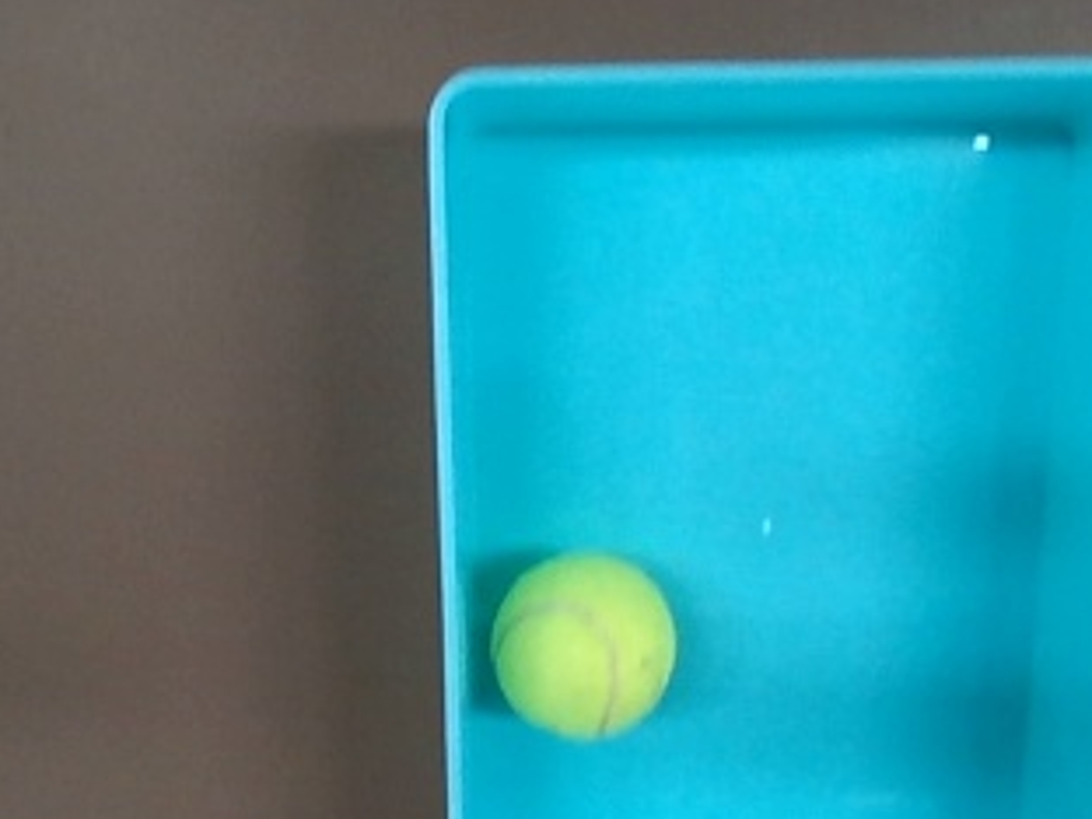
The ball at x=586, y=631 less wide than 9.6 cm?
yes
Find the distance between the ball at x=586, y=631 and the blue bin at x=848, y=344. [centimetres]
~14.6 cm
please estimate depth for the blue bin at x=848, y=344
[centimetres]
~49.1 cm
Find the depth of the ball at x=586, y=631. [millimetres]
~451 mm
